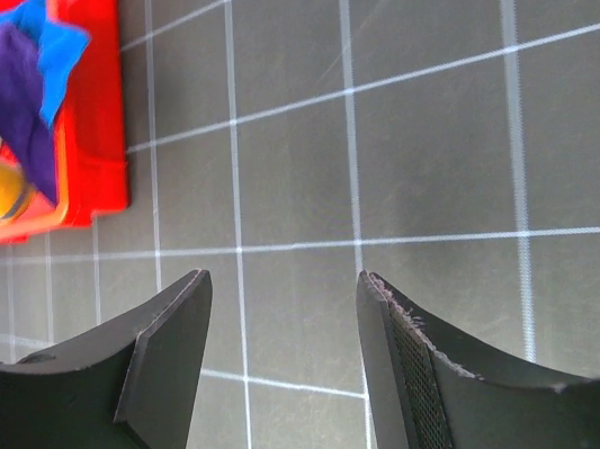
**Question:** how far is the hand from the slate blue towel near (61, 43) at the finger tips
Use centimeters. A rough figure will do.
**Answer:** 35

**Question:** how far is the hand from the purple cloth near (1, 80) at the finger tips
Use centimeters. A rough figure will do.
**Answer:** 42

